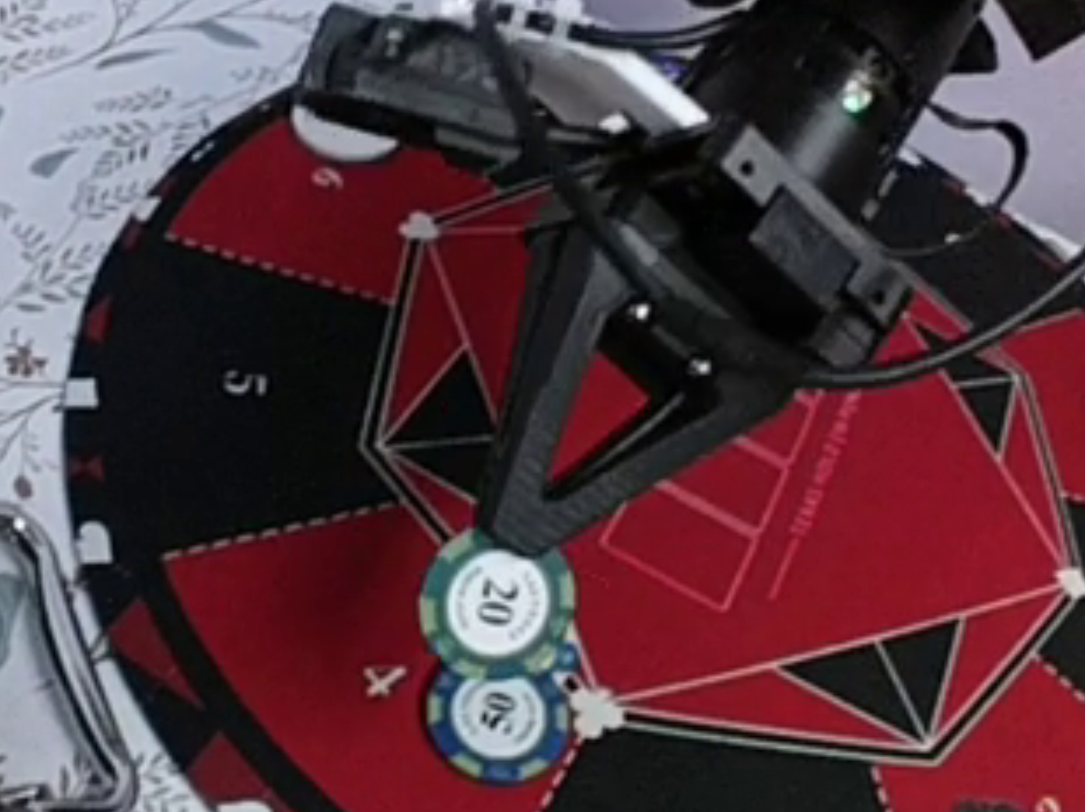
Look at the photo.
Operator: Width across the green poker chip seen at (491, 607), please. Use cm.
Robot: 3.8
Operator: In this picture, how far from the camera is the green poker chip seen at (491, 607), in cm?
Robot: 28.0
